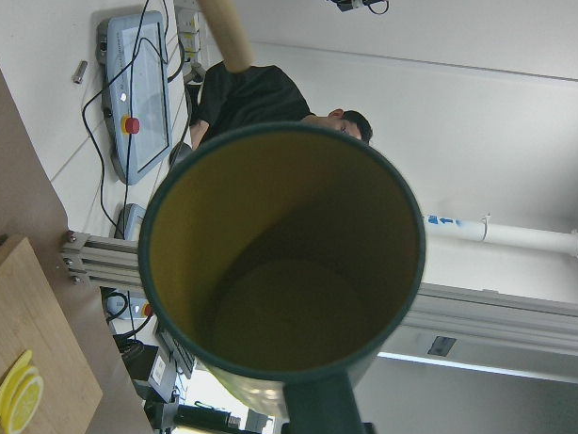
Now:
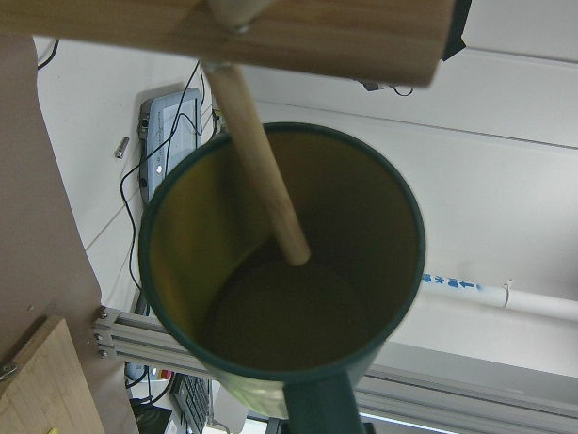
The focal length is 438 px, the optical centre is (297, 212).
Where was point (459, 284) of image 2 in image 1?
[439, 221]
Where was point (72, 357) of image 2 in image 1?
[41, 279]
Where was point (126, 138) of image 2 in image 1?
[84, 62]
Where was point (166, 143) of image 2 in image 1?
[128, 68]
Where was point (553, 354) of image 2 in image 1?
[529, 282]
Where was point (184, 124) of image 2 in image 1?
[147, 50]
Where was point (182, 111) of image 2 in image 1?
[143, 35]
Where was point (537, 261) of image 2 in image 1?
[514, 194]
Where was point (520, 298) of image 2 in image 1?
[497, 232]
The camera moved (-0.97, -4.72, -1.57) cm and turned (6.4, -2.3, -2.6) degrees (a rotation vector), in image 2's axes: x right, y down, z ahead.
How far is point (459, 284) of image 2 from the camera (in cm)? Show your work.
Same point in image 1: (439, 221)
Lens distortion: small
Without the rotation = (439, 221) rotated by (-6.4, 2.3, 2.6) degrees = (458, 278)
Shift in y = 278 - 284 = -6 px, too small to triangulate
Depth ≈ 252.8 cm
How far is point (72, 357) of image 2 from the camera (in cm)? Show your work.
Same point in image 1: (41, 279)
Lens distortion: small
Without the rotation = (41, 279) rotated by (-6.4, 2.3, 2.6) degrees = (55, 317)
Shift in y = 317 - 357 = -40 px
Pixels from centre = 317 - 212 = 105 px
Depth = (focal length * move down - pixels from centre * move ahead) / shift = (438 * (-4.72) - 105 * (-1.57)) / (-40) = (-2067.36 - (-164.85)) / (-40) = -1902.51 / (-40) = 47.6 cm
